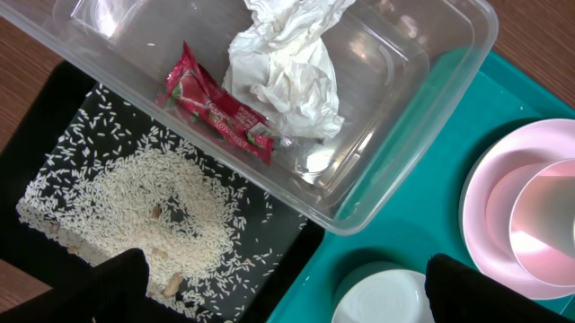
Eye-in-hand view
Question: To grab the black tray at (34, 254), do I steer left or right?
Answer: left

Question: What's the offset between my fingertips and the red sauce packet at (192, 88), per axis of my own frame?
Answer: left 8.5 cm / up 1.8 cm / forward 18.8 cm

Question: Tell me how the hand must move, in its own frame, to be at the white napkin at (280, 75).
Answer: left 0.7 cm / up 2.8 cm / forward 18.9 cm

Question: How much approach distance remains between the fingertips and the black tray at (34, 254)?
Answer: approximately 14.5 cm

